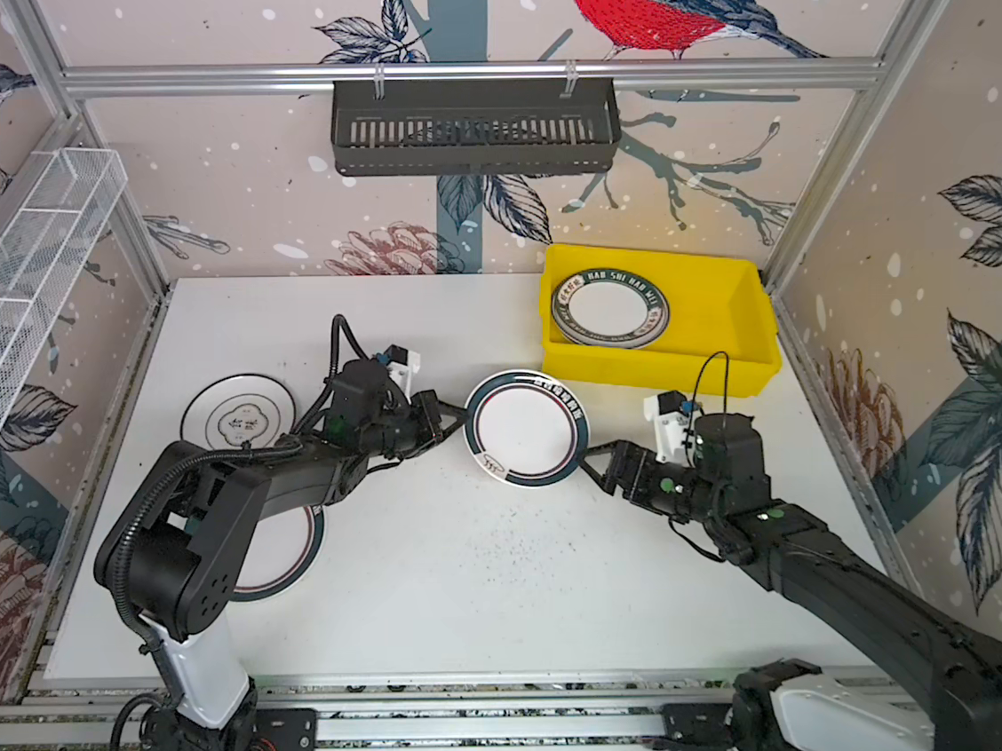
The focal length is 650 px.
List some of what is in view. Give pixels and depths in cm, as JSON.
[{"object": "black hanging wire basket", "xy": [402, 130], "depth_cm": 110.4}, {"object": "aluminium rail frame", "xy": [373, 735], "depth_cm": 75.6}]
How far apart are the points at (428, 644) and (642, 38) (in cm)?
90.4
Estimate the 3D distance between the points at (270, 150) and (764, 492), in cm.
88.4
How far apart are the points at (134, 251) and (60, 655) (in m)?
0.688
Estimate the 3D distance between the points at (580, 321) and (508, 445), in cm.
30.2
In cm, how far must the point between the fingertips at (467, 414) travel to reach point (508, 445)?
7.3
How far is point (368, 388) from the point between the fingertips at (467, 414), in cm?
21.2
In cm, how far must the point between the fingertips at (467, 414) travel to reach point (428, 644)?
30.2
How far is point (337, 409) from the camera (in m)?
0.759
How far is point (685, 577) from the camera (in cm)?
87.9
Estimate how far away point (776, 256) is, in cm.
123.7
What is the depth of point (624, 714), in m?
0.776
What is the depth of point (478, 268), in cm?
128.0
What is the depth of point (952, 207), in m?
0.831
